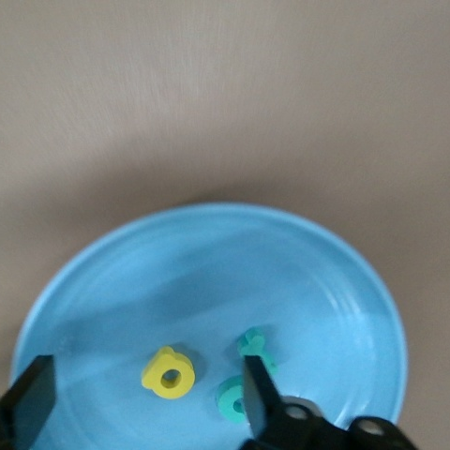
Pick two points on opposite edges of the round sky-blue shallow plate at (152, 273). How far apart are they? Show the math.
Actual size ≈ 18.1 cm
Edge pixels: (22, 327), (401, 327)
Size in the image = 401 − 22 = 379 px
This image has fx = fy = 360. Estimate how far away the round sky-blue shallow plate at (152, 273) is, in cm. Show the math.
Distance from the camera = focal length × actual size ÷ size in the image = 360 × 18.1 ÷ 379 = 17.2 cm
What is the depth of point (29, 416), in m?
0.125
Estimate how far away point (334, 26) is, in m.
0.170
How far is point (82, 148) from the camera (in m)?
0.175
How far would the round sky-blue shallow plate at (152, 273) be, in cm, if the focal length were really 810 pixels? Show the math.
Distance from the camera = focal length × actual size ÷ size in the image = 810 × 18.1 ÷ 379 = 38.7 cm
